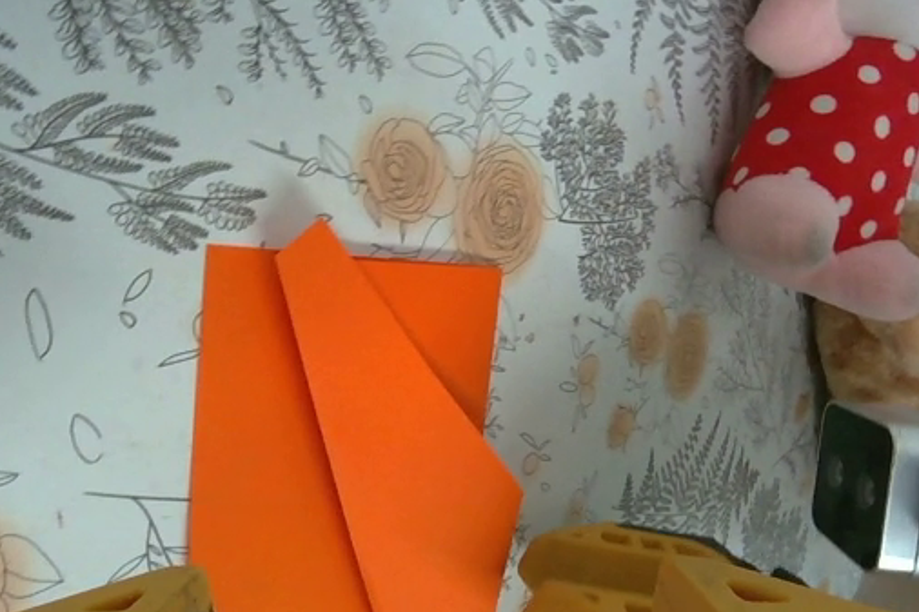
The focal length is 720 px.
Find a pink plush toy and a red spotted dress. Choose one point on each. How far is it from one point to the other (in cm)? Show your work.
Pink plush toy: at (879, 20), depth: about 26.9 cm
Red spotted dress: at (843, 126), depth: about 26.7 cm
Offset in the image plane: about 4.4 cm
Depth offset = 26.9 - 26.7 = 0.2 cm
Distance = sqrt(offset in the image plane^2 + depth offset^2) = sqrt(4.4^2 + 0.2^2) = 4.4 cm
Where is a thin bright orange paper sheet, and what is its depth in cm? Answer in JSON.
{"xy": [355, 502], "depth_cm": 18.6}
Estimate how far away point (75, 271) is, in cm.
13.4
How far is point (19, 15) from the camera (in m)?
0.121
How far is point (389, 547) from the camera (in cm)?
19.5
